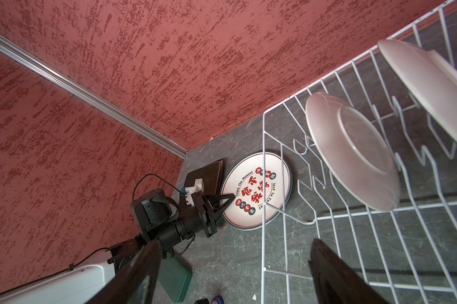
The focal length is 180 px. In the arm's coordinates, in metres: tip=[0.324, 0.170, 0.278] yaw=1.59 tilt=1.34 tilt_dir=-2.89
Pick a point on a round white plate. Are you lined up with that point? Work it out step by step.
Round white plate: at (350, 145)
Where the gripper would land, going straight down: (370, 297)
Error right in the image ≈ 0.073 m, ignoring height (the point only appears left of the landing spot because of the viewpoint)
Error up in the image ≈ 0.121 m
Image right, in the arm's axes = (cos(yaw), sin(yaw)) = (cos(1.59), sin(1.59)) = (-0.019, 1.000)
Image up, in the arm's axes = (-sin(yaw), cos(yaw)) = (-1.000, -0.019)
Move = error right × image right + error up × image up = 0.073 × (-0.019, 1.000) + 0.121 × (-1.000, -0.019) = (-0.122, 0.071) m
Goal = tip + move = (0.324, 0.170) + (-0.122, 0.071) = (0.202, 0.241) m
Distance to move = √((-0.122)² + 0.071²) = 0.141 m
Lined up (within 0.02 m)? 0.141 ≥ 0.02, so no
